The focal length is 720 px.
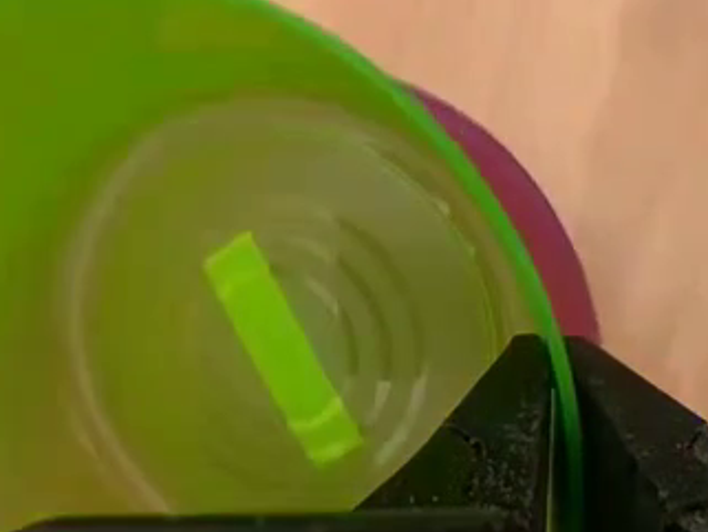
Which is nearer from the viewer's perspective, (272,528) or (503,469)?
(272,528)

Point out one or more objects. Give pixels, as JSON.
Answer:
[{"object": "purple bowl", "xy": [515, 204]}, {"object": "green bowl", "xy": [153, 283]}]

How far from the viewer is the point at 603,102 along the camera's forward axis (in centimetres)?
17.6

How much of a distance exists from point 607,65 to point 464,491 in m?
0.148

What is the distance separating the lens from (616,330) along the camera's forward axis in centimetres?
16.3

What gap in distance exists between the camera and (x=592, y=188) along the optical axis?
0.173 m

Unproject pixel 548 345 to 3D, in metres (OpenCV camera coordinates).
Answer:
(0.026, 0.011, 0.095)

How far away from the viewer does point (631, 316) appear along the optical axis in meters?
0.163

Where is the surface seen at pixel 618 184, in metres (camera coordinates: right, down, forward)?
(0.066, -0.020, 0.170)

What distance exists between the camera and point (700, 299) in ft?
0.518

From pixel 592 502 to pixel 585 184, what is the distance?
0.109 metres

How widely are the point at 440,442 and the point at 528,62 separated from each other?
0.466 feet

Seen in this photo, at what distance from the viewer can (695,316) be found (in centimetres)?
15.8

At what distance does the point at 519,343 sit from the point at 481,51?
116 millimetres

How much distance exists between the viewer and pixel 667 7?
0.174 m

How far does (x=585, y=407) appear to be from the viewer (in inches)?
3.23

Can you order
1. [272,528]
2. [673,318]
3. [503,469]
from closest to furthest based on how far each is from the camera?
[272,528] < [503,469] < [673,318]
